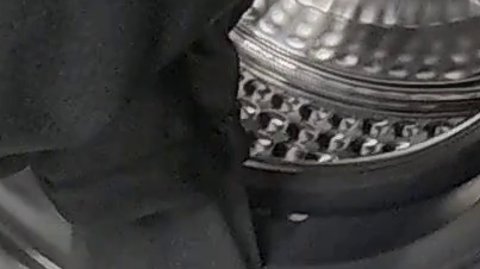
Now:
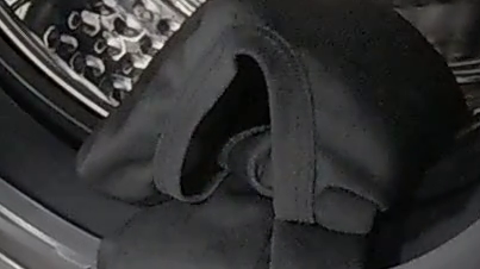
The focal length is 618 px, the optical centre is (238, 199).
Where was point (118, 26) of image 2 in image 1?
hidden
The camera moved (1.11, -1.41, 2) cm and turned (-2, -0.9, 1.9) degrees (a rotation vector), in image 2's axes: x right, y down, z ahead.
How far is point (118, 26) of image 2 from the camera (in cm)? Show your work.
In image 1: hidden, so can't triangulate
Depth ≈ 49.2 cm
